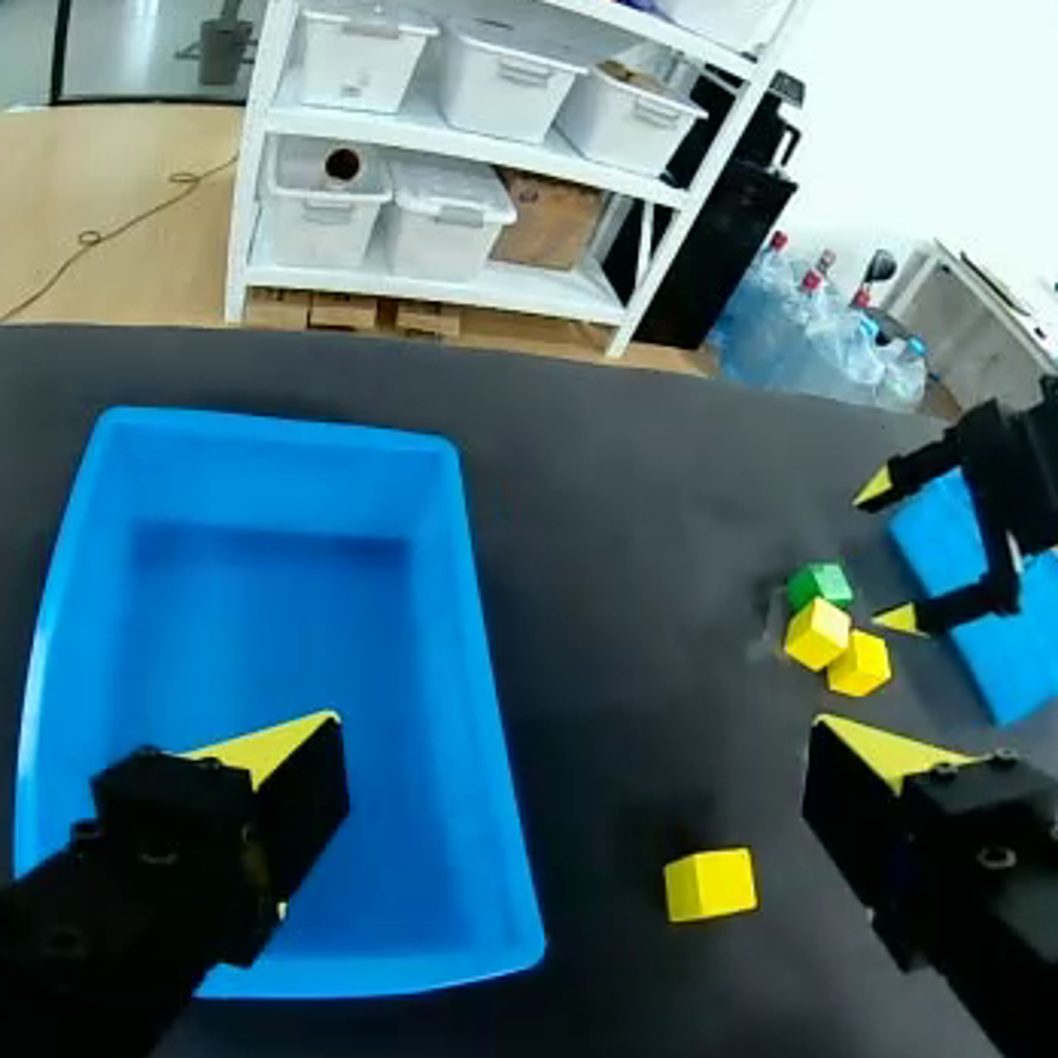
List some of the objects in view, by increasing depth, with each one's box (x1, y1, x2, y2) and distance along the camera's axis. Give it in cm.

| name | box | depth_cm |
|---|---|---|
| yellow cube | [663, 848, 757, 924] | 24.0 |
| blue plastic tray | [15, 407, 544, 997] | 27.1 |
| yellow cube | [827, 629, 891, 696] | 36.5 |
| yellow cube | [784, 596, 851, 669] | 37.2 |
| green cube | [787, 562, 854, 611] | 40.6 |
| white storage bin | [441, 18, 587, 143] | 119.1 |
| white metal shelf | [264, 82, 687, 207] | 119.5 |
| white storage bin | [261, 137, 392, 268] | 129.1 |
| white storage bin | [559, 64, 705, 176] | 133.2 |
| white storage bin | [380, 155, 517, 283] | 139.5 |
| white metal shelf | [246, 237, 623, 325] | 179.4 |
| plastic water bottle | [705, 231, 794, 365] | 191.4 |

